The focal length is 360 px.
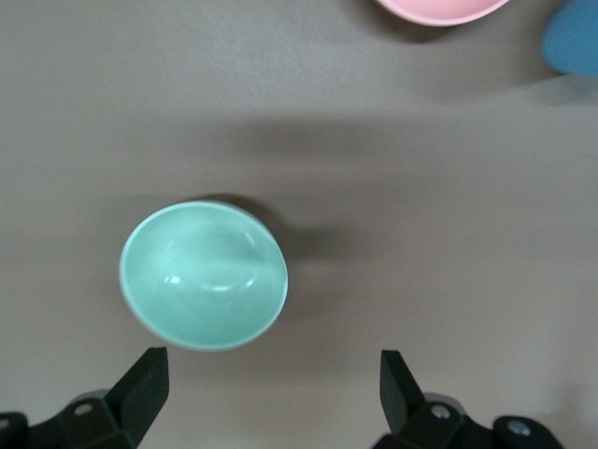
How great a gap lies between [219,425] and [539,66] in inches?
18.91

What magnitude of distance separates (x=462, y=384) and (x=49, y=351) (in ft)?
1.483

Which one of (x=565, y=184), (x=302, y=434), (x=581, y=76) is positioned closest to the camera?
(x=581, y=76)

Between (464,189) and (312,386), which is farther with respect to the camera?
(312,386)

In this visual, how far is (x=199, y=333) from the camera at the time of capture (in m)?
0.325

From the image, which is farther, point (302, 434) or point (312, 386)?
point (302, 434)

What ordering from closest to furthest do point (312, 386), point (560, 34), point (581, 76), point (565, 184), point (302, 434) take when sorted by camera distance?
1. point (560, 34)
2. point (581, 76)
3. point (565, 184)
4. point (312, 386)
5. point (302, 434)

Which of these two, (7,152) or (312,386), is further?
(312,386)

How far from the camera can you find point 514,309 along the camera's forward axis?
1.225ft

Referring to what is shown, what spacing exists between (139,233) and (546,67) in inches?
13.85

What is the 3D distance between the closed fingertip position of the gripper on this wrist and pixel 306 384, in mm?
265

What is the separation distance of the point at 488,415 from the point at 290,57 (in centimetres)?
44.9

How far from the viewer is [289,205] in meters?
0.327

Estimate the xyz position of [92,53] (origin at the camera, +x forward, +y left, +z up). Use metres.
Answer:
(0.278, 0.162, 0.134)

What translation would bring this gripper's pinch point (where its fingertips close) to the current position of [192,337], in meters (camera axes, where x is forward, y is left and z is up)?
(0.158, 0.086, -0.039)

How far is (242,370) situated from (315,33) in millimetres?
335

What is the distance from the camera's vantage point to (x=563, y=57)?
0.266 meters

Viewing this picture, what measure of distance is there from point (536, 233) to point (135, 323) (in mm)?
406

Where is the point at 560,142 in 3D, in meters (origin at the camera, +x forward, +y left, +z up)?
(0.313, -0.227, 0.073)

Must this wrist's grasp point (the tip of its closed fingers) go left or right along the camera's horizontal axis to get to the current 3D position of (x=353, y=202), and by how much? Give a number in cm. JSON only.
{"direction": "right", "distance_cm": 5.8}

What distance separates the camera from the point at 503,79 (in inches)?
11.57

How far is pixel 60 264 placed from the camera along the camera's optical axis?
1.118ft

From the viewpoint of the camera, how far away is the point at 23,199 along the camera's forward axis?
318 millimetres

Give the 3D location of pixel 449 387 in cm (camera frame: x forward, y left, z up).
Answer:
(40.9, -16.9, -18.4)

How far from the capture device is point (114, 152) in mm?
305

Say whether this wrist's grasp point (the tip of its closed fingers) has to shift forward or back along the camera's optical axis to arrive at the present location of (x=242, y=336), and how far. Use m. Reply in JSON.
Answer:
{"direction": "forward", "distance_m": 0.153}

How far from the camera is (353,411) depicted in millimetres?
417
